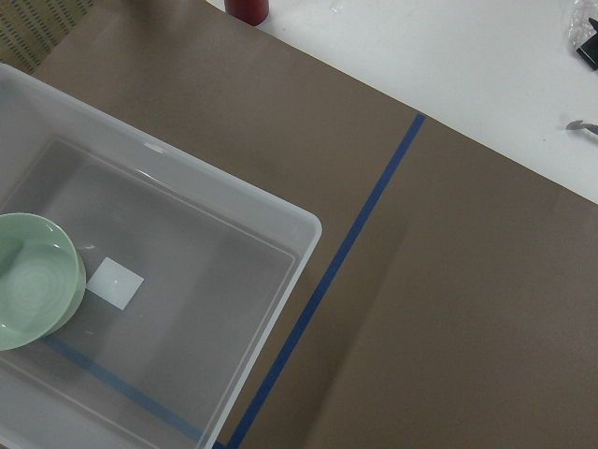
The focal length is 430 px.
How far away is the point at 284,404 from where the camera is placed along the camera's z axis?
0.39 m

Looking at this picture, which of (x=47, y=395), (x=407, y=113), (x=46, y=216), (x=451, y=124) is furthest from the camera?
(x=451, y=124)

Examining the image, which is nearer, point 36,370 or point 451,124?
point 36,370

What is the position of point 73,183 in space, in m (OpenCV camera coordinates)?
(-0.232, -0.044, 0.445)

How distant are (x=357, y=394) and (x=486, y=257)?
7.42 inches

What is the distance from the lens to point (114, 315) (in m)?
0.41

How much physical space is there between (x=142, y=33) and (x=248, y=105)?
0.509ft

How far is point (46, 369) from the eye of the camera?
0.40m

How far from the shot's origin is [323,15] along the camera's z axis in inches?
25.00

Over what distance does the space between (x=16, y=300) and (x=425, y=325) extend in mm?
390

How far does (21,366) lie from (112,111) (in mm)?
268

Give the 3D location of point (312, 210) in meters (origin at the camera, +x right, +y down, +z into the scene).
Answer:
(0.013, -0.017, 0.449)

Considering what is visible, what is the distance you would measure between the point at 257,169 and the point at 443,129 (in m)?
0.21

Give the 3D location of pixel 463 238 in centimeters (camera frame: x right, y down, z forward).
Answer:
(16.9, 1.2, 44.7)

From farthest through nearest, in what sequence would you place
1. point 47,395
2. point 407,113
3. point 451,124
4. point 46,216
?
point 451,124 → point 407,113 → point 46,216 → point 47,395

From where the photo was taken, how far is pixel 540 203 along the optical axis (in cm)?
46.2

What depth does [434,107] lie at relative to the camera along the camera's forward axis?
23.48 inches

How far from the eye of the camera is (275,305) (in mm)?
416

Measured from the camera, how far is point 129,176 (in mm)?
449

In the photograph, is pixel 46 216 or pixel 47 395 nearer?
pixel 47 395

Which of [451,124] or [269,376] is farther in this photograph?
[451,124]

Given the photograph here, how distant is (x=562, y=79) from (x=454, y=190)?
12.21 inches

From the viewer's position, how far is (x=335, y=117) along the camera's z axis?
0.48 m
